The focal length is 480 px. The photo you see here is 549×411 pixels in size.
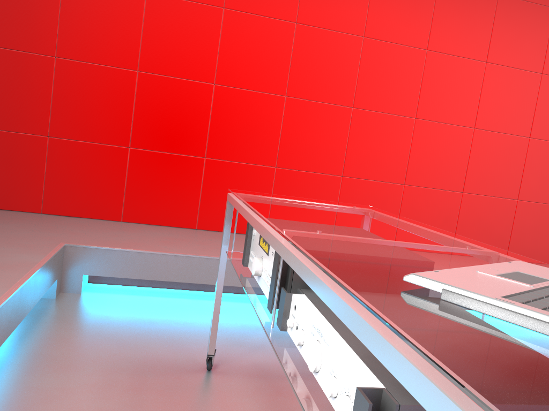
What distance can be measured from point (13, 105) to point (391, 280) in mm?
3030

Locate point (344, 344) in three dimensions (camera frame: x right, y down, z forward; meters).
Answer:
(0.10, 0.20, 0.69)

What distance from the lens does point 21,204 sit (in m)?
3.05

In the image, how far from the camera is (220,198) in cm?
331

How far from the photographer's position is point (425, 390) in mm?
370

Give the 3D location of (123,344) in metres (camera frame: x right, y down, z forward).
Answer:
(-0.61, 0.56, 1.91)

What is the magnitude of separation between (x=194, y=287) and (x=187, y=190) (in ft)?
2.57

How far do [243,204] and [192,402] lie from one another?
0.68m

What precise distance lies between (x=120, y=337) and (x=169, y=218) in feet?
4.50

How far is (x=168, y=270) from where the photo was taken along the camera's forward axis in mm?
2495

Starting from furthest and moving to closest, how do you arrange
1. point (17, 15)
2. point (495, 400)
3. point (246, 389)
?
point (17, 15)
point (246, 389)
point (495, 400)

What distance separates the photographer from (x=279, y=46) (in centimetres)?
326

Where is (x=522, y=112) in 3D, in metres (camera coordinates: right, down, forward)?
(1.94, -0.73, 3.71)

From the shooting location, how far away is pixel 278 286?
3.19 ft

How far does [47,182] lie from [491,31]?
3.34 m

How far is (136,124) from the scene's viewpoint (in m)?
3.13

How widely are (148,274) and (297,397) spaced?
190cm

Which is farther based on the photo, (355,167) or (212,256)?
(355,167)

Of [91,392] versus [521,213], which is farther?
[521,213]

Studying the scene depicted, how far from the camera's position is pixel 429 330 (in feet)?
1.43

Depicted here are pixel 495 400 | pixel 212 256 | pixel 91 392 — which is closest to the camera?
pixel 495 400

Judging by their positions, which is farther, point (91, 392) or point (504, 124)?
point (504, 124)

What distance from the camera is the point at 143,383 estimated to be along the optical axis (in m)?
1.62
